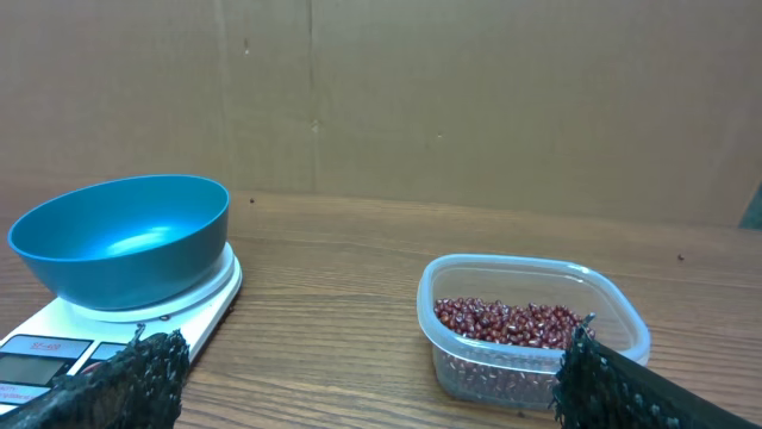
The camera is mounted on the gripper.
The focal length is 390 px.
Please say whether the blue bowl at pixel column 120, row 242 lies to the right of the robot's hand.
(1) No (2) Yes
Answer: 1
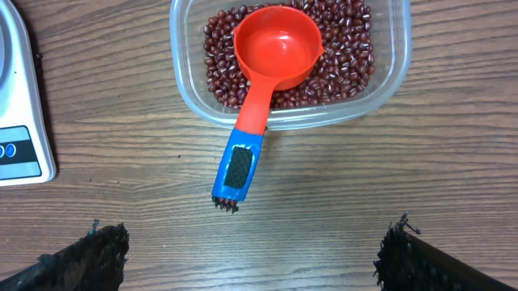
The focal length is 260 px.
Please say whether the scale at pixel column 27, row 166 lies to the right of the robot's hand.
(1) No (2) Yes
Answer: 1
